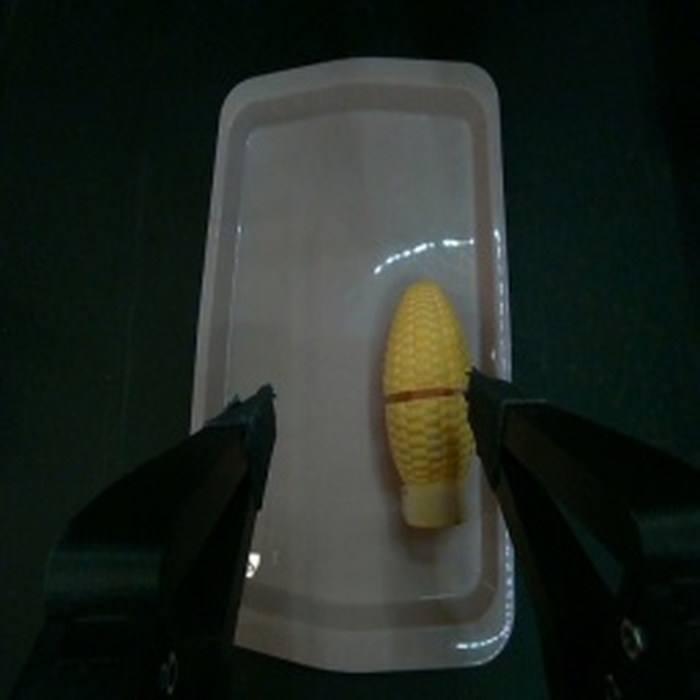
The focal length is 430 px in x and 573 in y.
how far away is the spot at [304, 179] from the camera in this shot
(Unit: centimeters) Format: JSON Answer: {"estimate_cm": 22.9}
How far is the pale pink board at [302, 247] from where the picture was taken? (Unit: centimeters) Format: JSON Answer: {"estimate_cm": 22.1}
Can you tell me whether the spot at [589, 50] or the spot at [351, 567] is closer to the camera? Format: JSON Answer: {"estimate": "spot at [351, 567]"}
What depth would a depth sensor at the camera report for the spot at [400, 589]? (Unit: centimeters) Format: JSON Answer: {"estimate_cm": 18.4}
How far does the spot at [250, 80] lie from the point of view of this shot? (Unit: centimeters) Format: JSON Answer: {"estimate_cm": 23.8}
